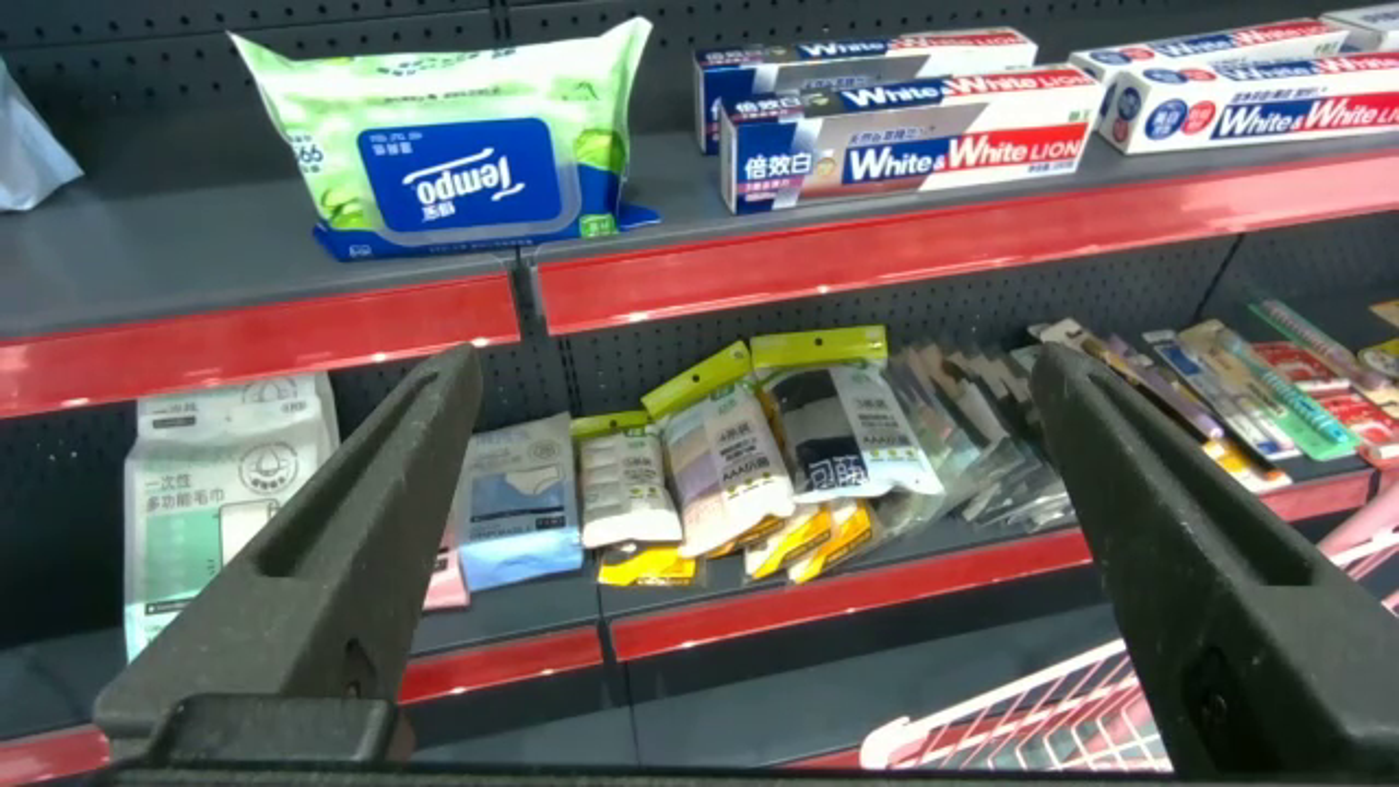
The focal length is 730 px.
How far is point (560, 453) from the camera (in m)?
0.782
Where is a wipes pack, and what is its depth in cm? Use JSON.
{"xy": [449, 143], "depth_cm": 36.8}
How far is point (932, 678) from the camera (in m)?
0.990
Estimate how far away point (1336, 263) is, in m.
0.976
